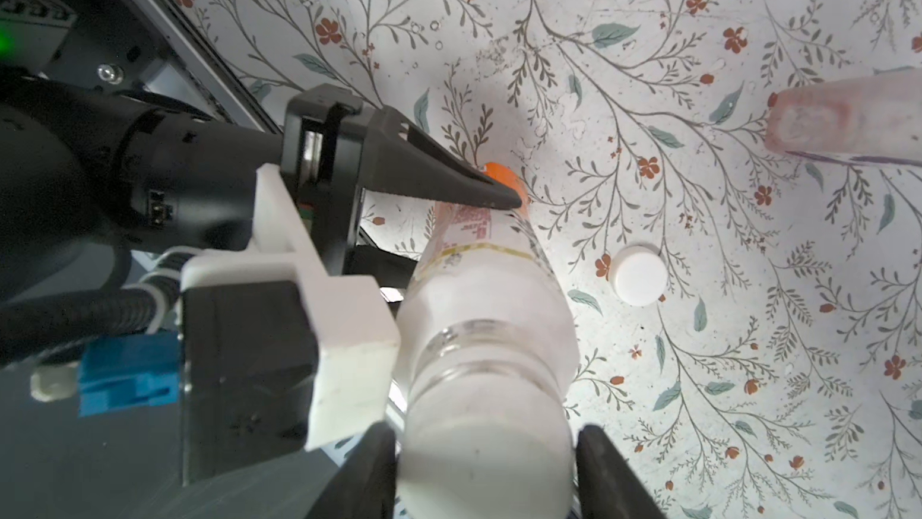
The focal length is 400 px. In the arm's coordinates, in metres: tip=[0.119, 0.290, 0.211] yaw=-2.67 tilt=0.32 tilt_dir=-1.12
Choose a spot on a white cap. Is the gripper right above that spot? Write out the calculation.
White cap: at (484, 485)
Where the gripper would land: (487, 450)
Gap right in the image ≈ -0.001 m
Gap up in the image ≈ -0.002 m
Image right, in the arm's axes = (cos(yaw), sin(yaw)) = (cos(-2.67), sin(-2.67)) = (-0.891, -0.454)
Image up, in the arm's axes = (-sin(yaw), cos(yaw)) = (0.454, -0.891)
Move = gap right × image right + gap up × image up = -0.001 × (-0.891, -0.454) + (-0.002) × (0.454, -0.891) = (0.000, 0.002) m
New position = tip + move = (0.119, 0.290) + (0.000, 0.002) = (0.119, 0.292) m
Distance to move = √(0.000² + 0.002²) = 0.002 m
Lined up (within 0.02 m)? 0.002 < 0.02, so yes
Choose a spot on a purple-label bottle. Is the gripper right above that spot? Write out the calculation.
Purple-label bottle: at (907, 122)
Where the gripper would land: (487, 450)
Gap right in the image ≈ 0.193 m
Gap up in the image ≈ 0.083 m
Image right, in the arm's axes = (cos(yaw), sin(yaw)) = (cos(-2.67), sin(-2.67)) = (-0.891, -0.454)
Image up, in the arm's axes = (-sin(yaw), cos(yaw)) = (0.454, -0.891)
Move = gap right × image right + gap up × image up = 0.193 × (-0.891, -0.454) + 0.083 × (0.454, -0.891) = (-0.134, -0.162) m
New position = tip + move = (0.119, 0.290) + (-0.134, -0.162) = (-0.015, 0.128) m
Distance to move = √((-0.134)² + (-0.162)²) = 0.210 m
Lined up (within 0.02 m)? 0.210 ≥ 0.02, so no
